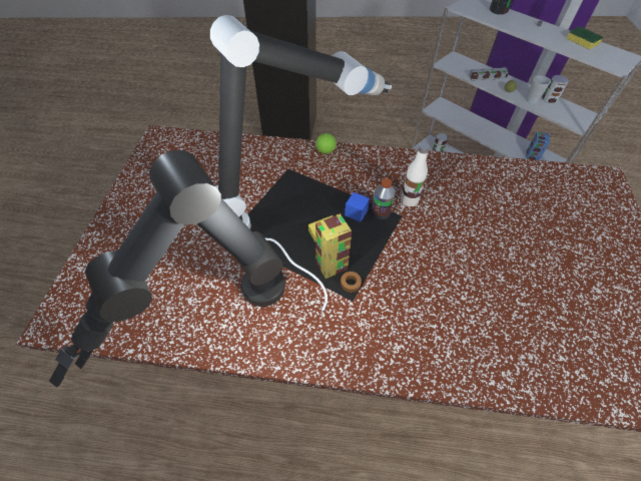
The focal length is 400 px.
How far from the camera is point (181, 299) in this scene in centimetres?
110.5

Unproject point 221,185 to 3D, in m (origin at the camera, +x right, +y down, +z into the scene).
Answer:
(-0.270, -0.149, 1.083)

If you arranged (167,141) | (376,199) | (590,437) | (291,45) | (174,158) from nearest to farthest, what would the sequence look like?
(174,158), (291,45), (376,199), (167,141), (590,437)

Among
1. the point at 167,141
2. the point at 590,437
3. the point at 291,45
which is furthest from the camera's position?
the point at 590,437

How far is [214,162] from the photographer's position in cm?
142.8

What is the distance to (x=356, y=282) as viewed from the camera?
1.136 meters

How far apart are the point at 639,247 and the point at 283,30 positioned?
1.833 metres

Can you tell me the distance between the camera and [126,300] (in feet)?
2.385

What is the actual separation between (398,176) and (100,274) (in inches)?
38.94

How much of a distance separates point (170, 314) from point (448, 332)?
74.8cm

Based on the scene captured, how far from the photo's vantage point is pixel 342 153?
4.785 feet

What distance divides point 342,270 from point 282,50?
594 mm

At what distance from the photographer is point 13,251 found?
2137 mm

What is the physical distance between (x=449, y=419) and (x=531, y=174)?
1028 mm

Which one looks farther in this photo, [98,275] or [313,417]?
[313,417]

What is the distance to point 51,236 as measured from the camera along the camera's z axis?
2193mm

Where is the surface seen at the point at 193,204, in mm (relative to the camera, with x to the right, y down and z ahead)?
(-219, -62, 685)

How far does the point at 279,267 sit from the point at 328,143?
594 mm

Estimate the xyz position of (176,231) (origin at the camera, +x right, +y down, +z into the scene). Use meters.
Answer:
(-0.263, -0.016, 0.724)

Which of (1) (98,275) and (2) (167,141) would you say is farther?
(2) (167,141)

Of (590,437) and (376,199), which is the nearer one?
(376,199)

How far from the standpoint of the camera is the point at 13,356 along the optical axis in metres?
1.796

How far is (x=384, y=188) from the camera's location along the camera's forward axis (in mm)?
1187
